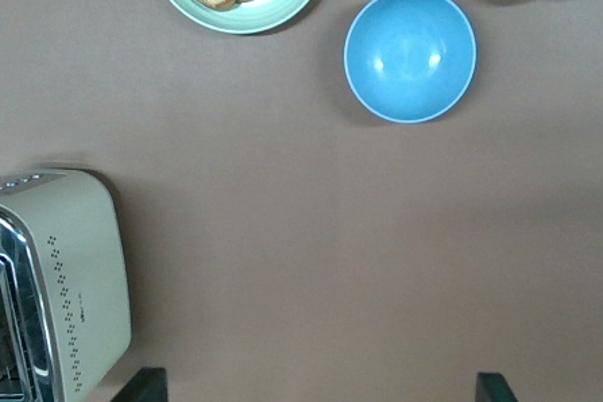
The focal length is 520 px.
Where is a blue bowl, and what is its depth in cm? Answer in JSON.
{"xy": [409, 45], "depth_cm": 58.0}
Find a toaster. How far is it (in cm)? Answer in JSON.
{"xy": [24, 250], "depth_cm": 46.1}
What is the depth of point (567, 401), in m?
0.683
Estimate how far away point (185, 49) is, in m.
0.589
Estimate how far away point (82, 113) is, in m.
0.608
